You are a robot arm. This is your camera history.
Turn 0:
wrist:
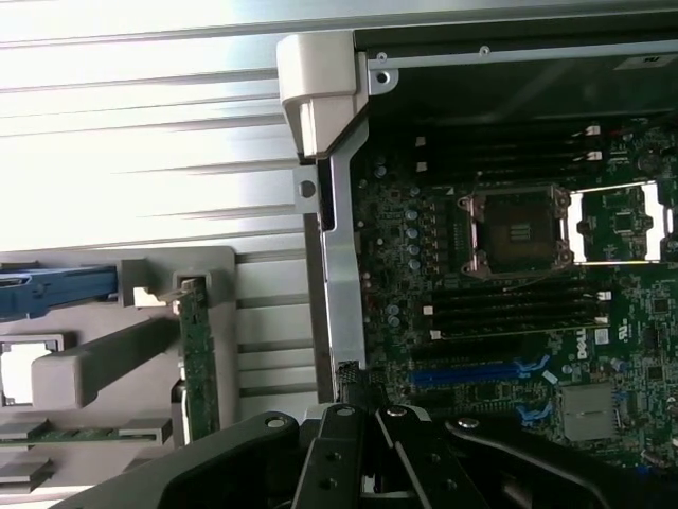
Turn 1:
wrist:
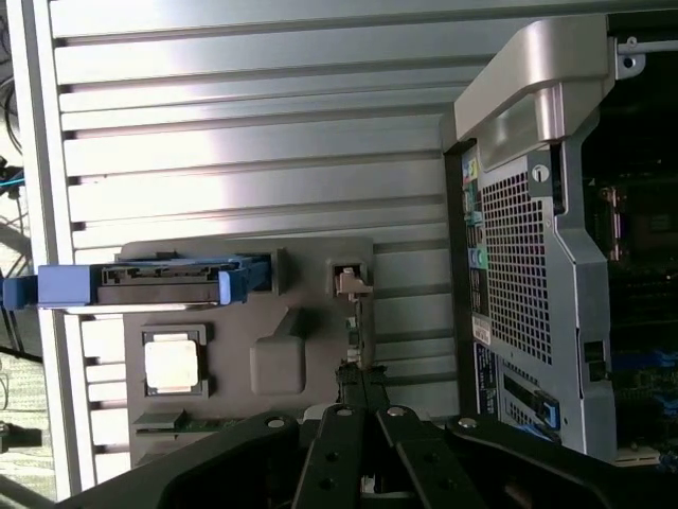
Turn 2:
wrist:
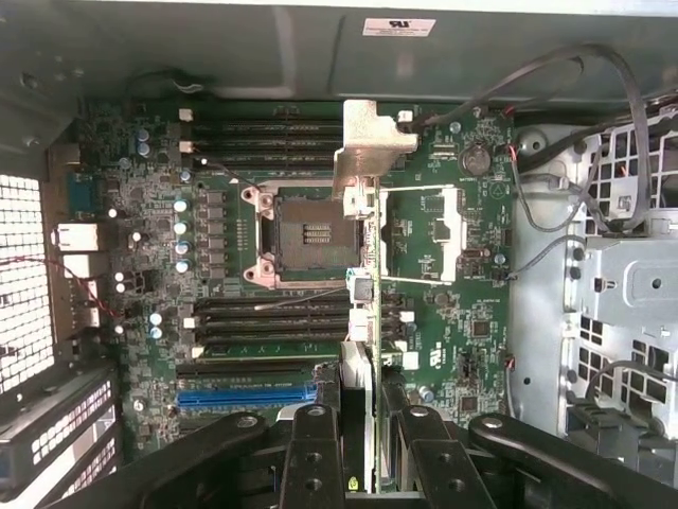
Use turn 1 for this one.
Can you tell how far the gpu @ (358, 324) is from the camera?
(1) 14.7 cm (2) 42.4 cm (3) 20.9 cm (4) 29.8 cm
4
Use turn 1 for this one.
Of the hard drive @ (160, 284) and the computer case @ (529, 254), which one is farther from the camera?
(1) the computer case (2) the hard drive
1
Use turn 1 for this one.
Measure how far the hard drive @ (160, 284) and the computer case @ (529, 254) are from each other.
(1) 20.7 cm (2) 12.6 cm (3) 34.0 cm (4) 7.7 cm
1
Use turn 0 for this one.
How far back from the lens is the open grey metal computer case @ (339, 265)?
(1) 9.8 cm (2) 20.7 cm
2
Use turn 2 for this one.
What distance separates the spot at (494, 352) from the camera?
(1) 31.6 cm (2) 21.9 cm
1
